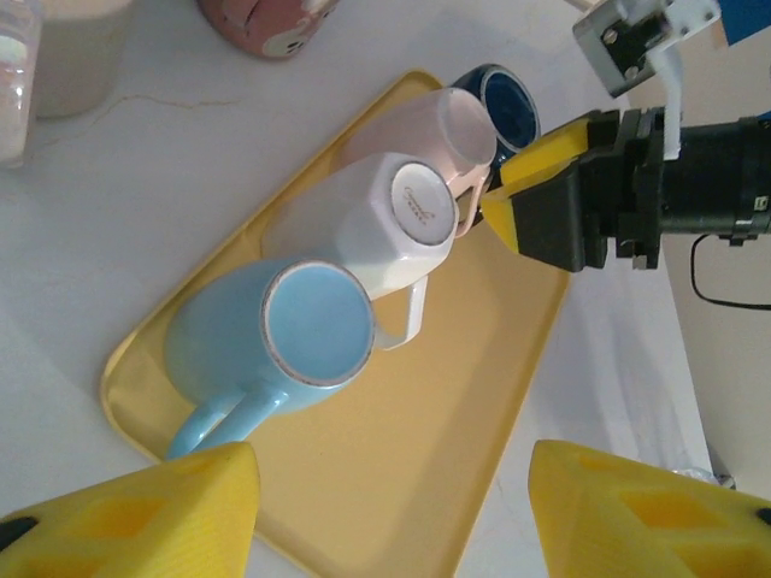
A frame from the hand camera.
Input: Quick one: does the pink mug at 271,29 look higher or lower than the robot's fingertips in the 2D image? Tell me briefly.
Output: In the 2D image, the pink mug at 271,29 appears higher than the robot's fingertips.
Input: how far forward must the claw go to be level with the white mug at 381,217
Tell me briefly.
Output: Looks like 0.155 metres.
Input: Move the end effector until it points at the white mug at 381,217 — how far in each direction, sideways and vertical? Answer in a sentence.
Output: Go 0.005 metres to the left and 0.003 metres up.
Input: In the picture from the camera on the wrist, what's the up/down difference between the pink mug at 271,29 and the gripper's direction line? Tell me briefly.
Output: Looks like 0.091 metres up.
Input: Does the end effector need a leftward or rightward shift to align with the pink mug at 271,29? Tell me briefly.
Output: Going by the photo, left.
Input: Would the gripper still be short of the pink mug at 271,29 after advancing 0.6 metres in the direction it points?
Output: no
